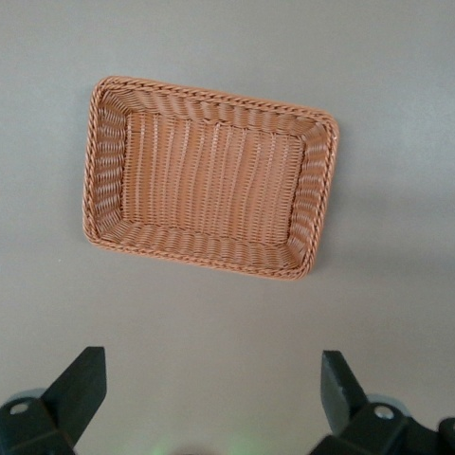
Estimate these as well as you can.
> from the fingertips, is the basket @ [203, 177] under 40 inches away
yes
